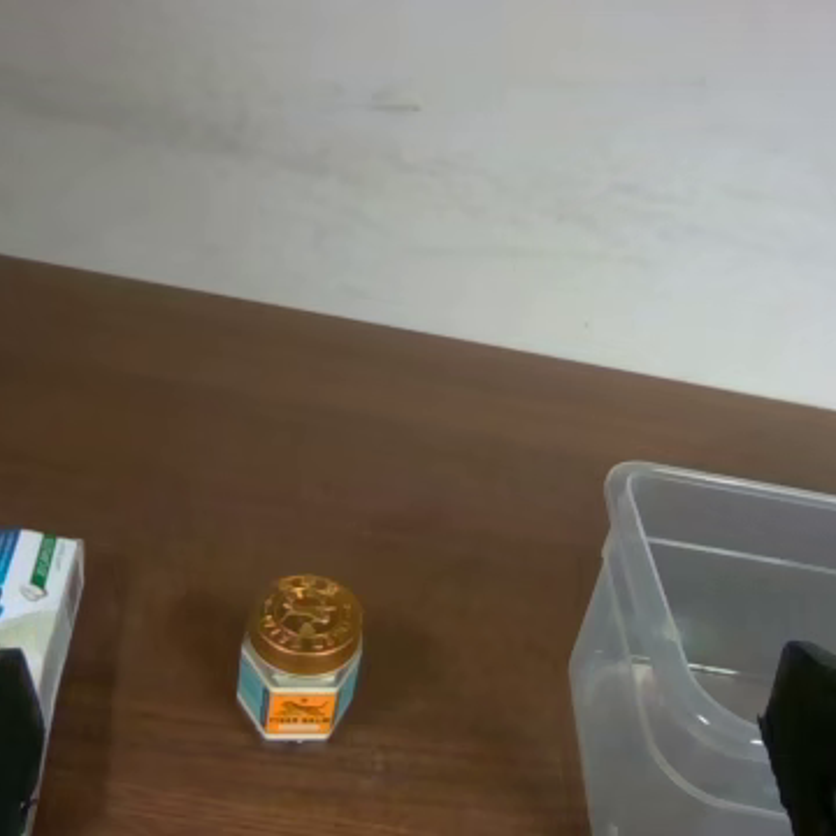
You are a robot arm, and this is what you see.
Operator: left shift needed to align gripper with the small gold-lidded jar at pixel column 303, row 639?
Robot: Yes.
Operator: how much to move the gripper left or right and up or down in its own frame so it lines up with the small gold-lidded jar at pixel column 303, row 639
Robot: It's 37 millimeters left and 107 millimeters down.
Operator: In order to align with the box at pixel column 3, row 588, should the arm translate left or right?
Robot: Confirmed: left.
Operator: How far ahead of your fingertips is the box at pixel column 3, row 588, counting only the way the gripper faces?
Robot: That'd be 147 millimeters.
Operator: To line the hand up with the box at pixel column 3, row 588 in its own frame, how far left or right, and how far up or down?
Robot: It's 149 millimeters left and 103 millimeters down.
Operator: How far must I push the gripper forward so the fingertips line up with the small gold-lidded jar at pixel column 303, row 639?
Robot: Roughly 125 millimeters ahead of the tips.
